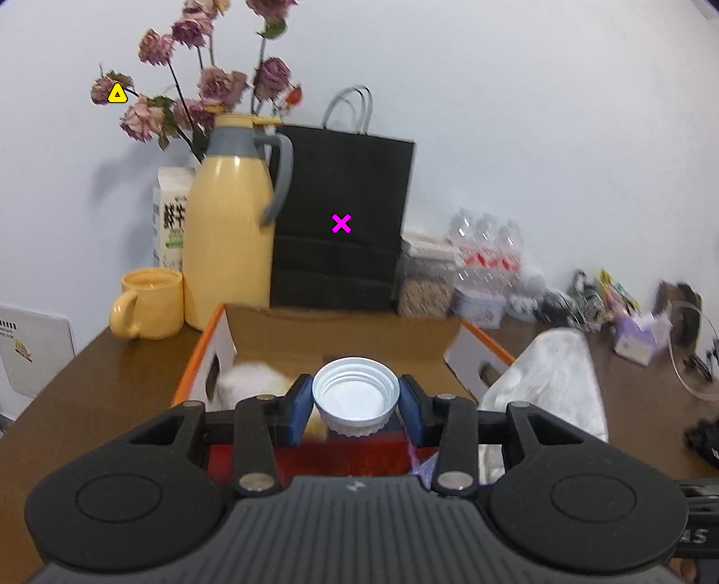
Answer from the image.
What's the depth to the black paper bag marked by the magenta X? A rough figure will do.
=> 59 centimeters or so.
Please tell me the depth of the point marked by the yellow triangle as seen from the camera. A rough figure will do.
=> I'd say 41 centimeters.
